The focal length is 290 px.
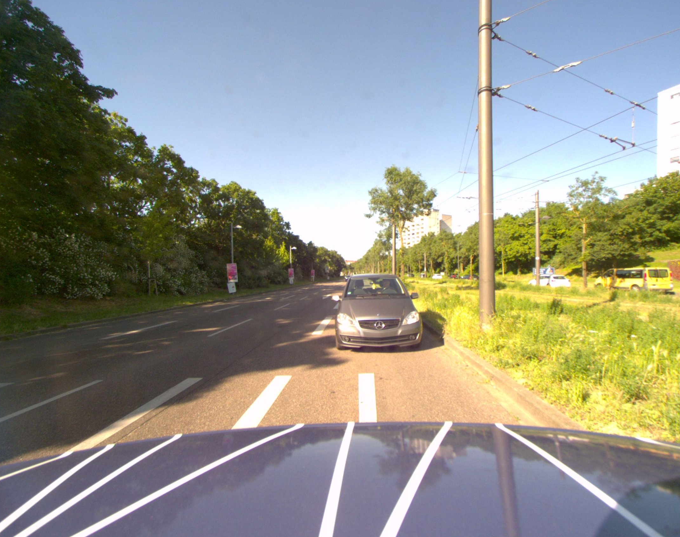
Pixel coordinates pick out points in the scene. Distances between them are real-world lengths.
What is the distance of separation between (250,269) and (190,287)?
64.2 feet

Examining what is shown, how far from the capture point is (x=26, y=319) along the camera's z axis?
11.7m

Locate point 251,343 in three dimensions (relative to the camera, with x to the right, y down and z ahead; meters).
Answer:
(-2.30, 1.97, 7.55)

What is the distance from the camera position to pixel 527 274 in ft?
157

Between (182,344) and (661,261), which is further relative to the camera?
(661,261)

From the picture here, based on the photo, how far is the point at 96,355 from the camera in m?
7.01

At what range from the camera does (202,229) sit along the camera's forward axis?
1186 inches

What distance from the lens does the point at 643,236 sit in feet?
102

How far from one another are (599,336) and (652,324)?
2975 millimetres

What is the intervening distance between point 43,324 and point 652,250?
186ft

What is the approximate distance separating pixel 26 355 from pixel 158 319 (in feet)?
19.1

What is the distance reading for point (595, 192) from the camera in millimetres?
17511

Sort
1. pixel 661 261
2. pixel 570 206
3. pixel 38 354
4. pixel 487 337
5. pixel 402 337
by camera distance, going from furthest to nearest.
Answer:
1. pixel 661 261
2. pixel 570 206
3. pixel 38 354
4. pixel 487 337
5. pixel 402 337

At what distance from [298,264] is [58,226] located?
4721 centimetres

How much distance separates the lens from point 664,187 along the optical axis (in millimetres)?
33447

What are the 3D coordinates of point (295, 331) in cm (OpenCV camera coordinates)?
(-137, 196, 892)

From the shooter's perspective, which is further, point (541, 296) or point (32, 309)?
point (541, 296)

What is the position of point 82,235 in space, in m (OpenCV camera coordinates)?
(-16.97, -2.12, 19.89)

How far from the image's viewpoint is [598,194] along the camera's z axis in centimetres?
1738

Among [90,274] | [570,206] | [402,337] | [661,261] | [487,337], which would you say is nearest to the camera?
[402,337]

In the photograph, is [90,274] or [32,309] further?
[90,274]

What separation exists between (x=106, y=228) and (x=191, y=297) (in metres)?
6.70

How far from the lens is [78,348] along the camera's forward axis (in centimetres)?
779
